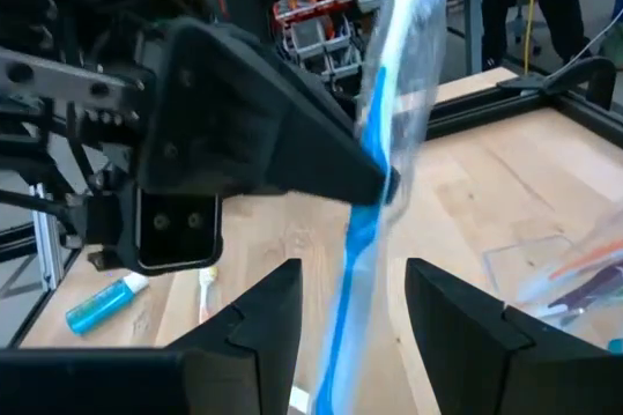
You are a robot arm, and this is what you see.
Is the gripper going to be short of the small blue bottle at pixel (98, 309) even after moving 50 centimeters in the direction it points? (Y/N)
N.
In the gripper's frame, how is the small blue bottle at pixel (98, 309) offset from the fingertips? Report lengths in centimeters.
25.8 centimeters left; 19.5 centimeters down; 25.6 centimeters forward.
